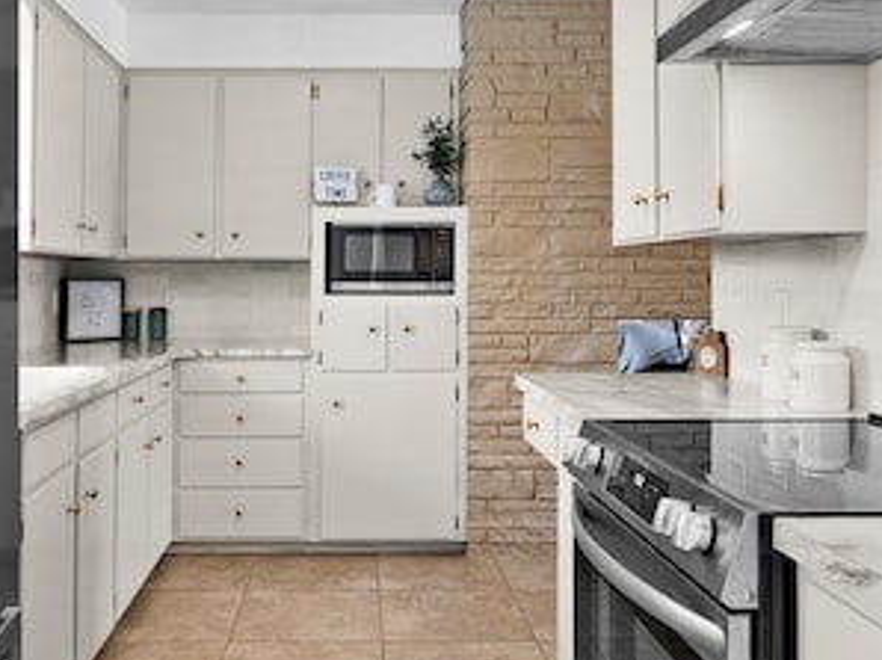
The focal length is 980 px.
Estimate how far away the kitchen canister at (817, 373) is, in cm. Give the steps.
Edge pixels: (821, 341), (821, 415)
Actual size ≈ 15.7 cm
Apparent size = 415 - 341 = 74 px
Depth = focal length · actual size / apparent size = 980 · 15.7 / 74 = 207.9 cm
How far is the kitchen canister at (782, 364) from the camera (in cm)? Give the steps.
Edge pixels: (800, 325), (765, 399)
Actual size ≈ 18.9 cm
Apparent size = √((800 - 765)² + (399 - 325)²) = 82 px
Depth = focal length · actual size / apparent size = 980 · 18.9 / 82 = 225.9 cm
